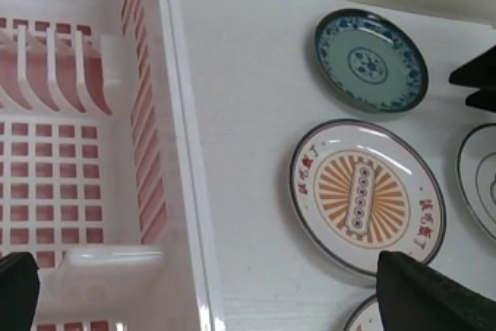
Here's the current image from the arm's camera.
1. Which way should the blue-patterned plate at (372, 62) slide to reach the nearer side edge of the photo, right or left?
Right.
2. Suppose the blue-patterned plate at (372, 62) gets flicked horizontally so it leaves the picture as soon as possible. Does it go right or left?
Right.
